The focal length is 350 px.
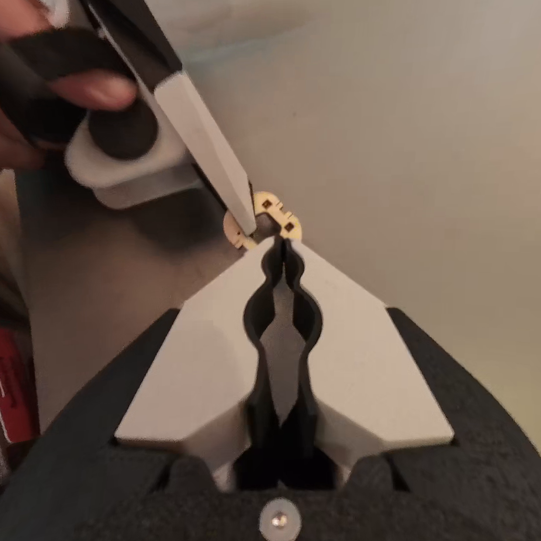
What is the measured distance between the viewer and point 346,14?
0.226 meters

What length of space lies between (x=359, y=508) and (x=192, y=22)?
283 mm

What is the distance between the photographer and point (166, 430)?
66 mm

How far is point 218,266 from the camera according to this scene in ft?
0.576

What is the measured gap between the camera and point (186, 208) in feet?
0.622

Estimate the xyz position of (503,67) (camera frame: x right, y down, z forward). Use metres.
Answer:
(0.133, -0.116, 0.197)

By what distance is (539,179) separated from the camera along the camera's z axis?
170mm

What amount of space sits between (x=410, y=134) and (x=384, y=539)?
0.190m

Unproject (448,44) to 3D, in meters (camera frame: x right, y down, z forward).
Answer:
(0.106, -0.134, 0.208)

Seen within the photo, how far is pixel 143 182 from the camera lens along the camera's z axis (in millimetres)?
171

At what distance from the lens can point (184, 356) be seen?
82mm

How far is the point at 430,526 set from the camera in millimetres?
47

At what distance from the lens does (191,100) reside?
0.137 meters

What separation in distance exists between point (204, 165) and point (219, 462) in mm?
109

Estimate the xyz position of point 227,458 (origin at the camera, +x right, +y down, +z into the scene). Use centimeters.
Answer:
(-0.9, 3.9, 7.2)
